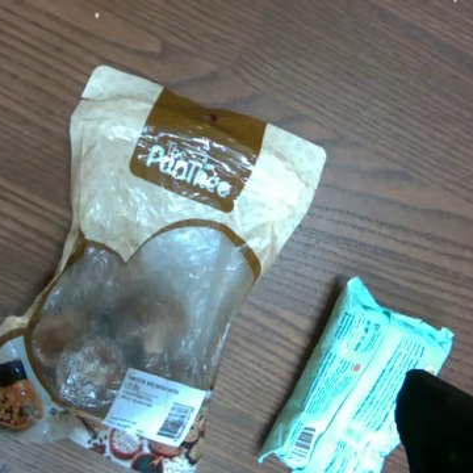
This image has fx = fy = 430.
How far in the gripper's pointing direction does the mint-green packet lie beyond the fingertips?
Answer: 0.111 m.
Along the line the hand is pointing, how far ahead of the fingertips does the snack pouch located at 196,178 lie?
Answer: 0.171 m.
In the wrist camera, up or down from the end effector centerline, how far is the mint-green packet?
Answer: Down 0.154 m.
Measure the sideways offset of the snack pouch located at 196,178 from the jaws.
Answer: Right 0.004 m.
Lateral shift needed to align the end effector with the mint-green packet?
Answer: Right 0.089 m.
